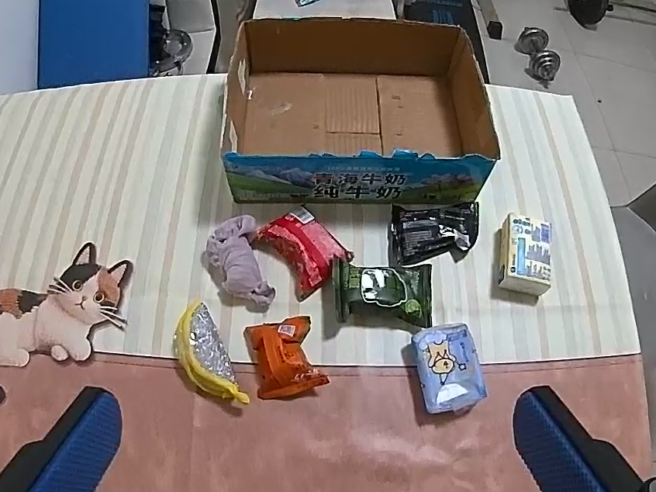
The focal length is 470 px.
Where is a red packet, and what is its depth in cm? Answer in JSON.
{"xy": [305, 251], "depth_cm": 57.9}
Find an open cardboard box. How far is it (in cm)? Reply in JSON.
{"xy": [359, 104], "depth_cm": 70.6}
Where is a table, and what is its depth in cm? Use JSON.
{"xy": [353, 490], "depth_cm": 48.0}
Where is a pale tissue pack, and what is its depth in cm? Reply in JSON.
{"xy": [527, 255], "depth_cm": 56.7}
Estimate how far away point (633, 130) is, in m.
1.645
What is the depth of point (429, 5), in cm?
164.9
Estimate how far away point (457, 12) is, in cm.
164.5
